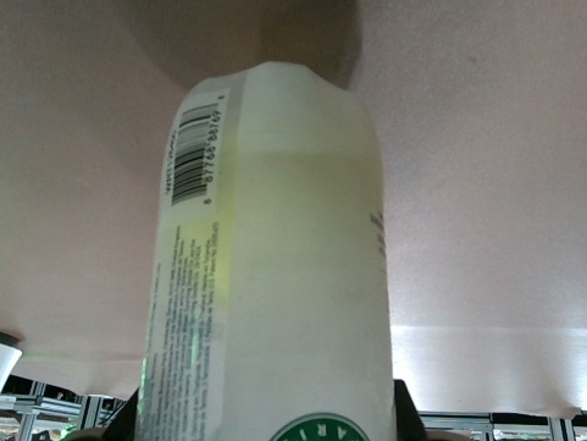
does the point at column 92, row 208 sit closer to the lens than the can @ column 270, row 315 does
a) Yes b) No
b
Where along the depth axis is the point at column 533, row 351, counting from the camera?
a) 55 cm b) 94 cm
a
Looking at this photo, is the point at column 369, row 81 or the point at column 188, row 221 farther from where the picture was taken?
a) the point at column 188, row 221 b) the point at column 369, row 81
b
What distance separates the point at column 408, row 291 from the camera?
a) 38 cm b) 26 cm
a
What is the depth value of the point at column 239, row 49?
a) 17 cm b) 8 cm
a
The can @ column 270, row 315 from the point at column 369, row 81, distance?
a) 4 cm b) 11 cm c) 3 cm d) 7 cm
b
